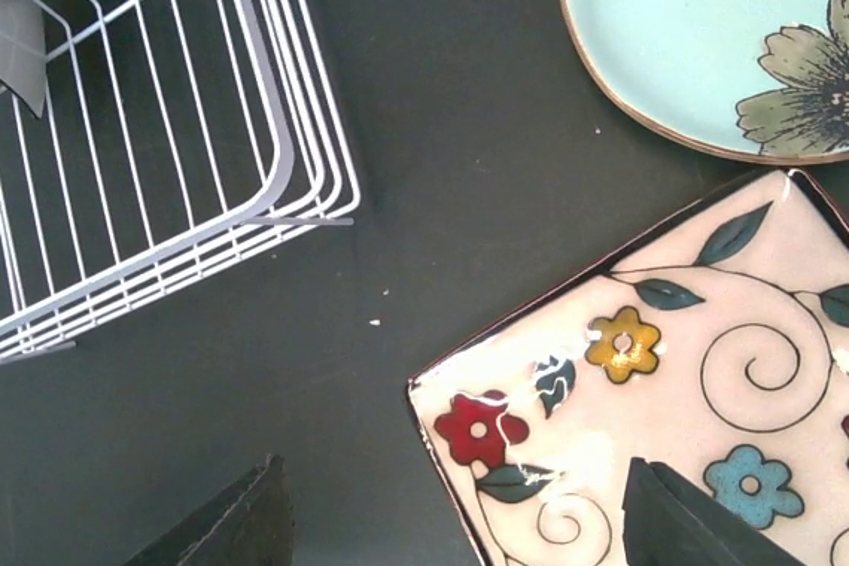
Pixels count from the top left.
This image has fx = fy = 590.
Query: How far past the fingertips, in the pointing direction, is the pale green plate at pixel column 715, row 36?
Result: About 8.6in.
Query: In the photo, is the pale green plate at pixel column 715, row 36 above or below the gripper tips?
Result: Above.
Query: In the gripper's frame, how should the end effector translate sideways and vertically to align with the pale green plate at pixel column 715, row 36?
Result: Right 4.7in / up 2.4in.
